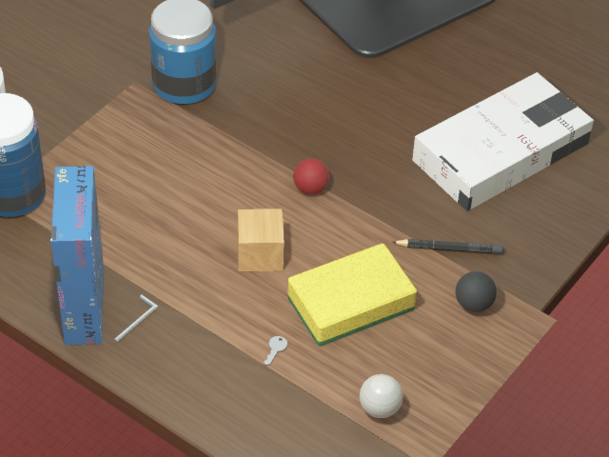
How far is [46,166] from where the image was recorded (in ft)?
6.07

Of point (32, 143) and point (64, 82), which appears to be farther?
point (64, 82)

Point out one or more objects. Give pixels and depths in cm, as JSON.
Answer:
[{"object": "pencil", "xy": [451, 246], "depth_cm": 177.5}, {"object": "cube", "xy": [261, 240], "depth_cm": 172.1}]

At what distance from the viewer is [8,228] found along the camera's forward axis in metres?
1.79

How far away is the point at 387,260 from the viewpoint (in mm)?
1727

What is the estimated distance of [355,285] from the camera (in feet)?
5.59

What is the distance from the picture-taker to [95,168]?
72.75 inches

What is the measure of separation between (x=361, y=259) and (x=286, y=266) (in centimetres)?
8.5

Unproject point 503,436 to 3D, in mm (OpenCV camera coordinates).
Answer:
(310, 324, 2567)

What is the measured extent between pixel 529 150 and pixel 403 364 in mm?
309

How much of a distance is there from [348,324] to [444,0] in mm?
537

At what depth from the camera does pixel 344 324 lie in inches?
66.21

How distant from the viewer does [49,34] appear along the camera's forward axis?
1995mm

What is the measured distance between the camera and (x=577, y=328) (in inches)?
106.81

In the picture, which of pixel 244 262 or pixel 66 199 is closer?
pixel 66 199

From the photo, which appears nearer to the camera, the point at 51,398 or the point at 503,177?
the point at 503,177

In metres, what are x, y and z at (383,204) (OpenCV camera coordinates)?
(0.087, -0.027, 1.825)

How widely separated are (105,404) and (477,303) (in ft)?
3.40
